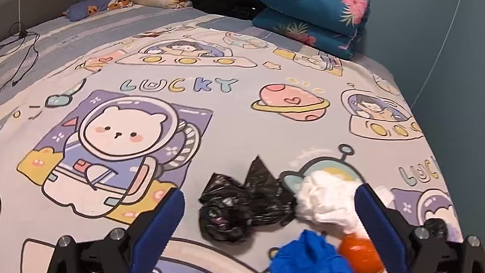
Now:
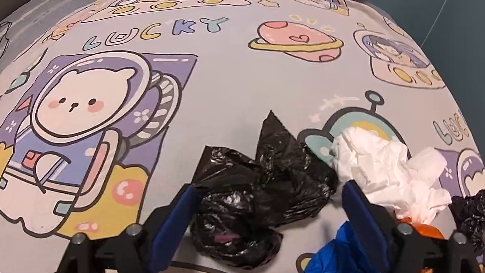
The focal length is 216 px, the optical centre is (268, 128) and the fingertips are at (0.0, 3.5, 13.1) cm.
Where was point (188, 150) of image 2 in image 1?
[203, 176]
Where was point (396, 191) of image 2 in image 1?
[343, 213]
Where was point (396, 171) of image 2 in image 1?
[346, 200]
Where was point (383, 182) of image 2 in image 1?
[332, 206]
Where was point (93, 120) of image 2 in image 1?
[135, 148]
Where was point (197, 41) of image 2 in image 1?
[213, 99]
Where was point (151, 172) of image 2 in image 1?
[179, 187]
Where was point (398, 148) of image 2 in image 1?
[352, 186]
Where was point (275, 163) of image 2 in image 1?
[256, 189]
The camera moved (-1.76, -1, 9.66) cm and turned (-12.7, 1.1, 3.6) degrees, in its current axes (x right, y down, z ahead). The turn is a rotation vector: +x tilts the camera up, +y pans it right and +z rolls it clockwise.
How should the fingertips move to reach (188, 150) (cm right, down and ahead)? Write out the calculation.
Same point in image 1: (203, 176)
Lens distortion: too large to triangulate
Depth by eye ≈ 17.1 cm
Right of the camera ≈ -6.7 cm
Down from the camera ≈ 1.8 cm
Offset = (right, down, depth) - fingertips = (-6.7, 1.8, 17.1) - (0.0, 3.5, 13.1) = (-6.7, -1.7, 4.0) cm
Between the fingers? no
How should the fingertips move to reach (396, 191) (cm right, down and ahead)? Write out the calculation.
Same point in image 1: (343, 213)
Lens distortion: too large to triangulate
Depth by eye ≈ 14.7 cm
Right of the camera ≈ 10.4 cm
Down from the camera ≈ 5.1 cm
Offset = (right, down, depth) - fingertips = (10.4, 5.1, 14.7) - (0.0, 3.5, 13.1) = (10.4, 1.6, 1.6) cm
Between the fingers? no
